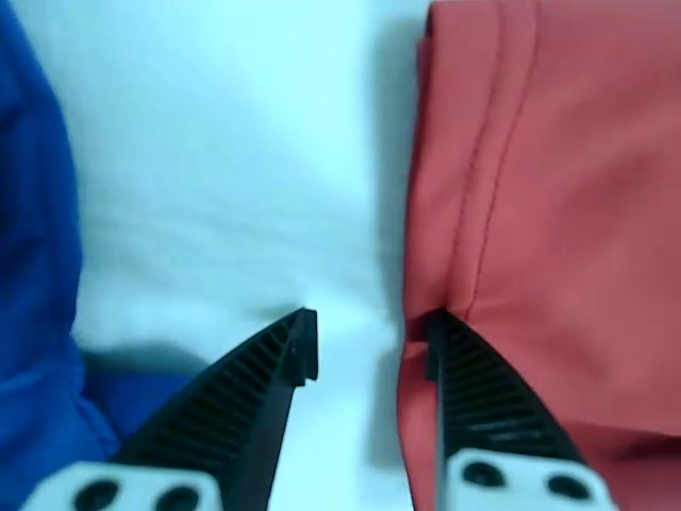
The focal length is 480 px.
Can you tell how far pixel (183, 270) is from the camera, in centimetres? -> 12.9
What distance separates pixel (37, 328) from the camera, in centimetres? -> 12.6
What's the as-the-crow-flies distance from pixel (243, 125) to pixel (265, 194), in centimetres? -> 1.8
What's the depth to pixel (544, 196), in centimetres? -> 12.2
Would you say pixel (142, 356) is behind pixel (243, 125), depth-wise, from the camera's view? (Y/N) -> Y.
